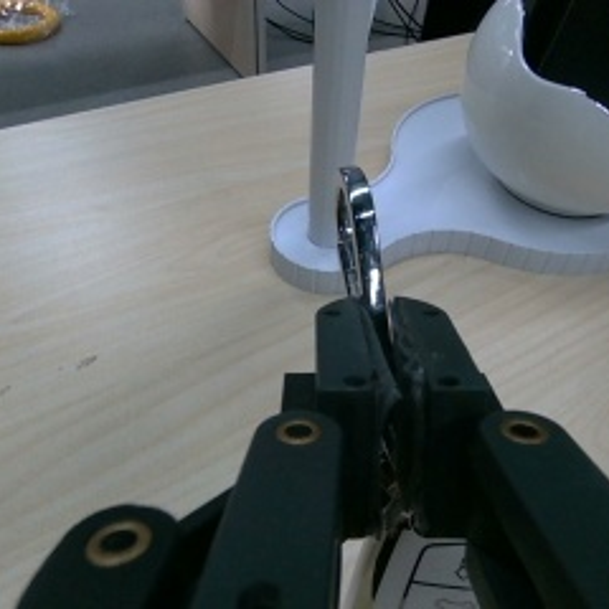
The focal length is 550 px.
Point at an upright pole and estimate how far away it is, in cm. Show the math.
Location: (341, 102)
Endpoints: (313, 122), (358, 124)
Apparent size = √((358 - 313)² + (124 - 122)²) = 45 px
Actual size ≈ 1.9 cm
Distance = focal length × actual size / apparent size = 550 × 1.9 / 45 = 23.2 cm
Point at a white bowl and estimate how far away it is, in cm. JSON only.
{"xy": [556, 153], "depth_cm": 25.6}
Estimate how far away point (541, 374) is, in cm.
24.9
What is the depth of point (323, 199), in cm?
25.8
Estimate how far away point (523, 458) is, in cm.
6.6
